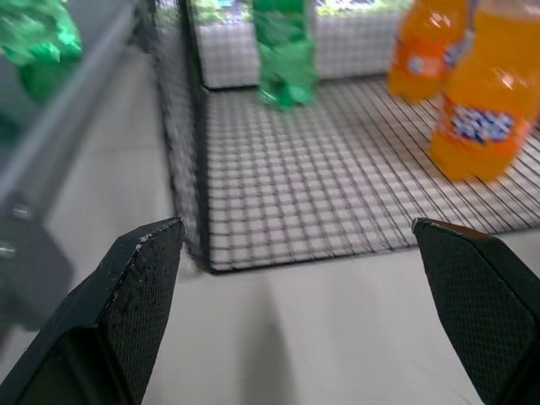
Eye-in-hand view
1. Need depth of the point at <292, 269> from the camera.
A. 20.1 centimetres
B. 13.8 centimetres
A
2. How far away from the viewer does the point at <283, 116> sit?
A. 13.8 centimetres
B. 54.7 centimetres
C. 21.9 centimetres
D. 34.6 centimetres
D
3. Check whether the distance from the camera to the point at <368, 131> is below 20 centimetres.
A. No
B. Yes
A
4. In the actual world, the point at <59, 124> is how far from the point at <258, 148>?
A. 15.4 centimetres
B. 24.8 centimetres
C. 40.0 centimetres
A
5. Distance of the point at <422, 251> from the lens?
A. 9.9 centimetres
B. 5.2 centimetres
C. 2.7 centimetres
A
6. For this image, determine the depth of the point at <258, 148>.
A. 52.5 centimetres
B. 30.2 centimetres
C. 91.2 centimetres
B
